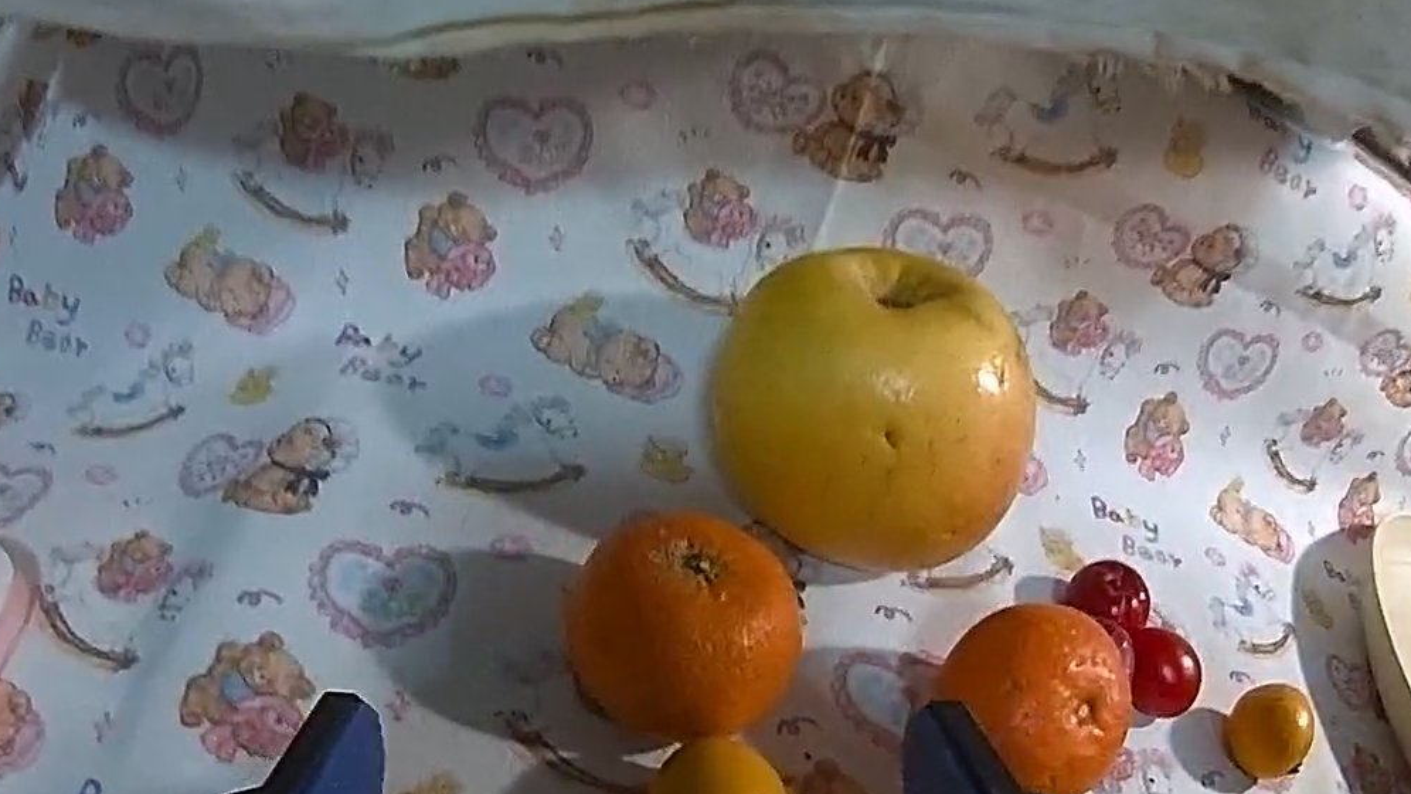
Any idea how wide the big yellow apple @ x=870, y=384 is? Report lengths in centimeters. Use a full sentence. Side to side, the width of the big yellow apple @ x=870, y=384 is about 8.3 cm.
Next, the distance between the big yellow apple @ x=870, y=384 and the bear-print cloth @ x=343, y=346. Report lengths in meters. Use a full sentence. Measured in 3D, the distance from the big yellow apple @ x=870, y=384 to the bear-print cloth @ x=343, y=346 is 0.166 m.
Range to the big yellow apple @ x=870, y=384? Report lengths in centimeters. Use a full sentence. The big yellow apple @ x=870, y=384 is at a depth of 19.0 cm.
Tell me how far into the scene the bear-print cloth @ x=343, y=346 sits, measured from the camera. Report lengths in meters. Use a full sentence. The distance between the lens and the bear-print cloth @ x=343, y=346 is 0.266 m.
